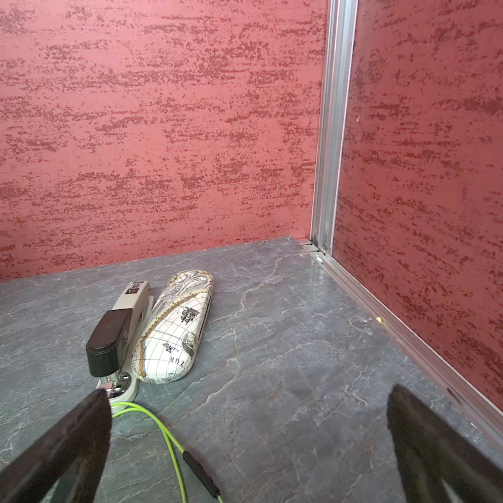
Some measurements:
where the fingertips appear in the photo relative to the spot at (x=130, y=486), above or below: above
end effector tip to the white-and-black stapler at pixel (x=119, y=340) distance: 185 millimetres
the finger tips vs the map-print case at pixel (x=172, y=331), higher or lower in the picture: lower
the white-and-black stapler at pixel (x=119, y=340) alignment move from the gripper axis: left 109 millimetres and down 89 millimetres
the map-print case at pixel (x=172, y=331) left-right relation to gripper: left
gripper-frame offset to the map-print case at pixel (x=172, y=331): left 72 millimetres, down 108 millimetres and forward 153 millimetres
